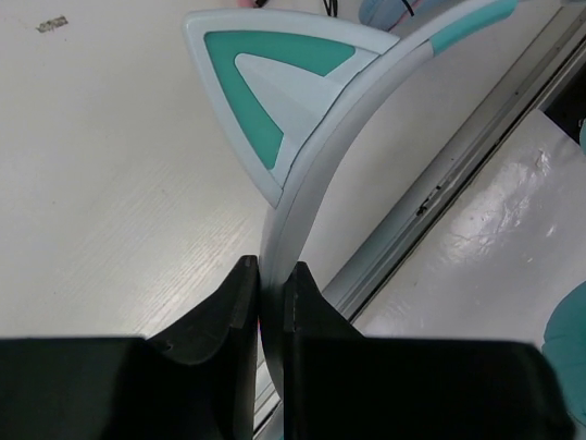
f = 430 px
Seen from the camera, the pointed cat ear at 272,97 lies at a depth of 0.11 metres.
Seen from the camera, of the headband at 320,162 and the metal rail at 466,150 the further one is the metal rail.
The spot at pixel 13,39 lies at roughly 0.43 metres from the camera.
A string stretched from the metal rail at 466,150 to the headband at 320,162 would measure 0.37 metres.
